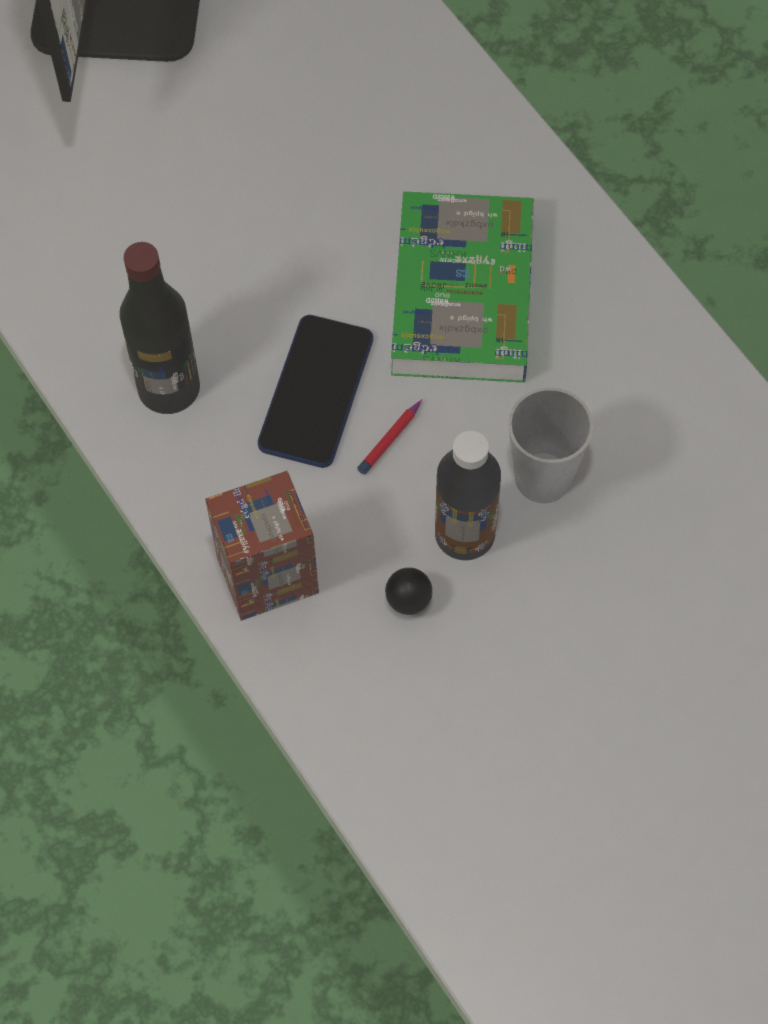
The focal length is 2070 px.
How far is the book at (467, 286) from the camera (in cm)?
197.7
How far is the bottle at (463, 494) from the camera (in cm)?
180.3
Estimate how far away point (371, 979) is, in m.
2.382
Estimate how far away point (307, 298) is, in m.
2.009
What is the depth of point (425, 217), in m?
2.007
